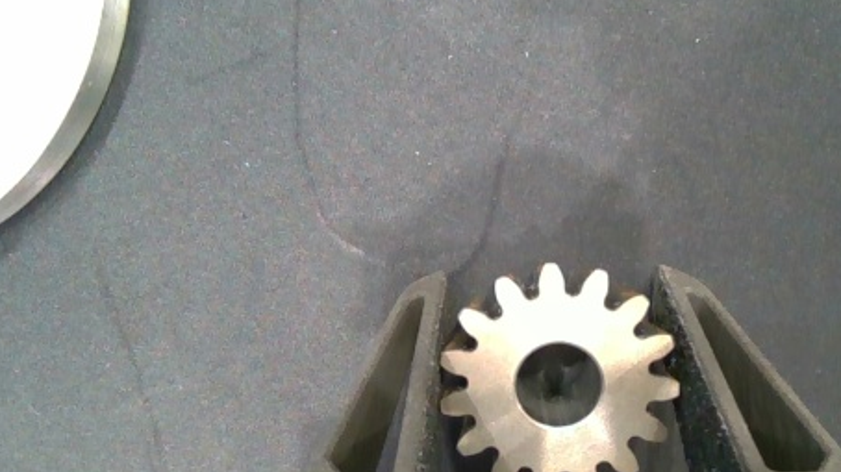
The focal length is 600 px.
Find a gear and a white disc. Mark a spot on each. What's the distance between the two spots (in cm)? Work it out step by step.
Gear: pixel (556, 395), depth ≈ 11.9 cm
White disc: pixel (6, 49), depth ≈ 11.6 cm
Gap across the image ≈ 12.7 cm
Depth gap = 11.9 − 11.6 = 0.3 cm
Straight-line distance = √(gap across the image² + depth gap²) = √(12.7² + 0.3²) = 12.7 cm
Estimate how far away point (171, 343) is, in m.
0.130
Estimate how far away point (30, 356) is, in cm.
13.2
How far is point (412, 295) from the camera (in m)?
0.110
